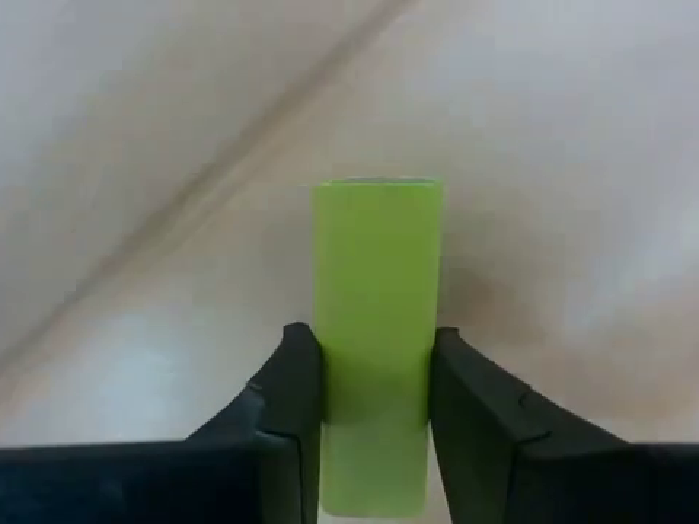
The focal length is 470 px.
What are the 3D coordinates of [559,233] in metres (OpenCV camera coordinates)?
(0.054, -0.007, 0.124)

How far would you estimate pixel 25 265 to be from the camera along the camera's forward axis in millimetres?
115

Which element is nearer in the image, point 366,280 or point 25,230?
point 366,280

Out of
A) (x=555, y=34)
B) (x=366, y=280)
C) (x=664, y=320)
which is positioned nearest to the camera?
(x=366, y=280)

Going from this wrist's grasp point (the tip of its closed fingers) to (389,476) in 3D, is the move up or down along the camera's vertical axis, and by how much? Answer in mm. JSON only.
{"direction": "down", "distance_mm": 25}

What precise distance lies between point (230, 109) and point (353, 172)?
3.2 cm

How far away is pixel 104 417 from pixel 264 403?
0.276ft

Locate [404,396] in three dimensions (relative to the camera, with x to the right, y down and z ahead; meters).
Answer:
(0.011, 0.027, 0.094)

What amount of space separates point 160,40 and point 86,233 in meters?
0.049

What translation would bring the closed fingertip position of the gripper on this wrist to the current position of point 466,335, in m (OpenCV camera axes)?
(0.025, 0.000, 0.019)

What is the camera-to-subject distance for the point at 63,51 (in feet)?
0.340

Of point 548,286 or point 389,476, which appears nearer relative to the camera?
point 389,476

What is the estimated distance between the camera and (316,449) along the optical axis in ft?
0.247

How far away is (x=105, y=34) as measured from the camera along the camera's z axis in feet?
0.339

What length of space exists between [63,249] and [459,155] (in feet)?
0.331

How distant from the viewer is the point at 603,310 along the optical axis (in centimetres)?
13.0

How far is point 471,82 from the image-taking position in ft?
0.368

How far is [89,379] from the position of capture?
0.408 feet

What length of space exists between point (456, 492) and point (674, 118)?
0.341ft

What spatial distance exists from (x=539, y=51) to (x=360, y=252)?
68mm

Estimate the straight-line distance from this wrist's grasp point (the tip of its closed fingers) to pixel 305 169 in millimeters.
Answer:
46

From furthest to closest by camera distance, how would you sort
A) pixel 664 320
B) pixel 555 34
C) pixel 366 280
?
pixel 664 320 > pixel 555 34 > pixel 366 280

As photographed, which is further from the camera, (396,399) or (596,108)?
(596,108)

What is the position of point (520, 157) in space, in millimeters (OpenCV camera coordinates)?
(42, -26, 118)

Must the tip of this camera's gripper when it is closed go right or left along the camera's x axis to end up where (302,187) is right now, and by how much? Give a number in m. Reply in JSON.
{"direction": "left", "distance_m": 0.019}

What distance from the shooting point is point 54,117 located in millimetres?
107

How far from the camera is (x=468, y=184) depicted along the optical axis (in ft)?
0.389
